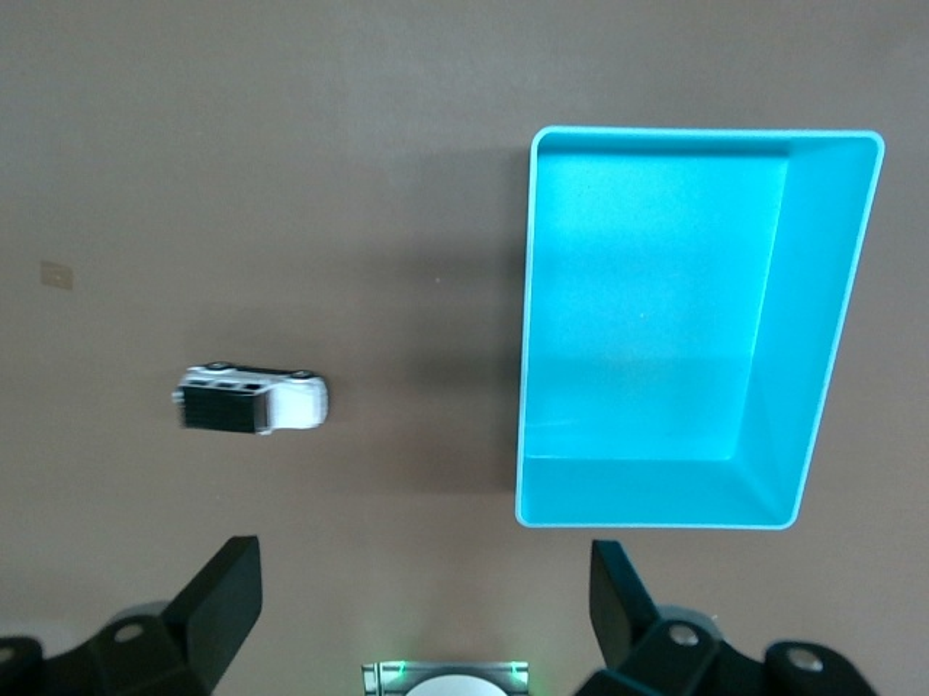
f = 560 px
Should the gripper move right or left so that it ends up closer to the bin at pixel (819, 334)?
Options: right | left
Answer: right
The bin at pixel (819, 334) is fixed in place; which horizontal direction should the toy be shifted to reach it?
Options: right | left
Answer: right
